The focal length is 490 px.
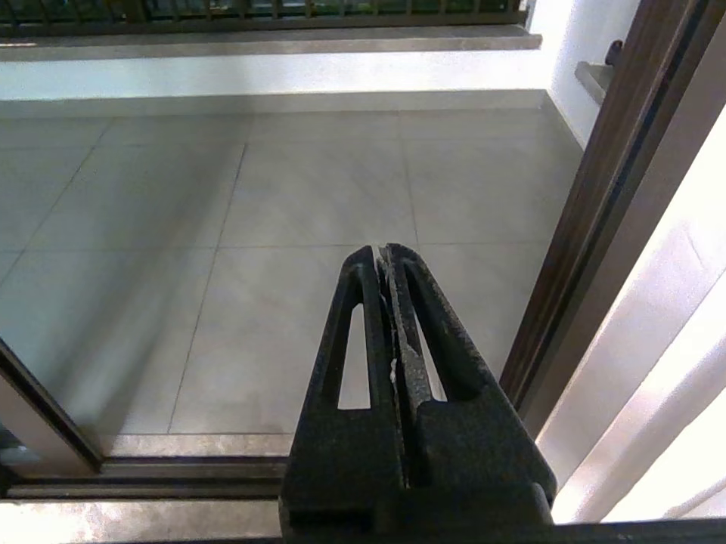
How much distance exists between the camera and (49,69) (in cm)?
178.7

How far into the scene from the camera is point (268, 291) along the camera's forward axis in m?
1.261

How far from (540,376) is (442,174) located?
1046mm

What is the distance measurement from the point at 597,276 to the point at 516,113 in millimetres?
1476

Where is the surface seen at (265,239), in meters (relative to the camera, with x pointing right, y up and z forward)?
(-0.285, 0.093, 1.390)

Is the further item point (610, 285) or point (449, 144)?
point (449, 144)

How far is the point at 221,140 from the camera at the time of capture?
1717 mm

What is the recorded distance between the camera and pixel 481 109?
1850 millimetres

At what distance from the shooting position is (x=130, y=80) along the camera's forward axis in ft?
6.044

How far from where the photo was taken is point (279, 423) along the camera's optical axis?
40.50 inches

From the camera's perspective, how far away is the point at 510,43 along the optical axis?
6.046 ft

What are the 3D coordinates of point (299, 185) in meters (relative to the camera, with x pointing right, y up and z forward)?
(-0.206, 0.278, 1.554)

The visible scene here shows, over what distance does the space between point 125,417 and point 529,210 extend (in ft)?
3.994

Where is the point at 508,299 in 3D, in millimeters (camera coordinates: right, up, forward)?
(366, -70, 1247)

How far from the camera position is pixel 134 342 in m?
1.154

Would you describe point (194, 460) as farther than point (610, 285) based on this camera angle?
Yes

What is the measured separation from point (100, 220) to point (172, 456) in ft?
2.720

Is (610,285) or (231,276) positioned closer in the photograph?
(610,285)

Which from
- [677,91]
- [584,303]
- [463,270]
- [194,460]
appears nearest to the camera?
[677,91]

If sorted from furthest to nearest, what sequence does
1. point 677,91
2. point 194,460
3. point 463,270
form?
point 463,270 → point 194,460 → point 677,91

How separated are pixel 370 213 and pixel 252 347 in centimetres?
55.7

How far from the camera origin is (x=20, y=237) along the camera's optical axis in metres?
1.389

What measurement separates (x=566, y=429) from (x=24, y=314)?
1.276 meters
